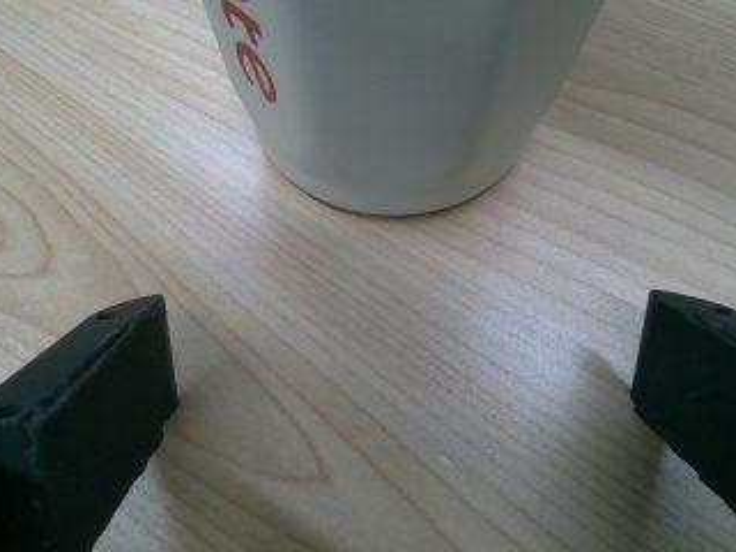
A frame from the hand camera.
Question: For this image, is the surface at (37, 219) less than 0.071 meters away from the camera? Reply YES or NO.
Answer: NO

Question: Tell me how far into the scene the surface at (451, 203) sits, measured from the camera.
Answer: Close to 0.115 meters.

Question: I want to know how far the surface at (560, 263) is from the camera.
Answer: The surface at (560, 263) sits about 0.113 meters away.

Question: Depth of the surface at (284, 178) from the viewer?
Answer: 0.123 meters, roughly.

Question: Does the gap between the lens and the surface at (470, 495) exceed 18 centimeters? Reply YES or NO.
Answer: NO

